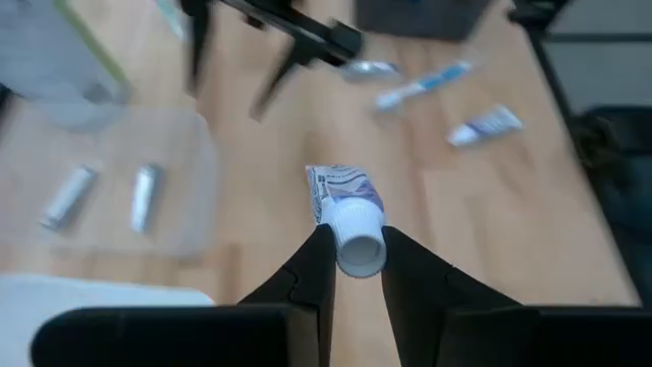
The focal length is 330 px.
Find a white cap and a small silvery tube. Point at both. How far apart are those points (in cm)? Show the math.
White cap: pixel (354, 218), depth ≈ 10.0 cm
Small silvery tube: pixel (64, 205), depth ≈ 35.8 cm
Offset in the image plane ≈ 29.8 cm
Depth offset = 35.8 − 10.0 = 25.8 cm
Total distance = √(offset in the image plane² + depth offset²) = √(29.8² + 25.8²) = 39.4 cm
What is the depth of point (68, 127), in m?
0.41
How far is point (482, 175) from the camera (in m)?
0.39
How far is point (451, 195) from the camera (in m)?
0.38
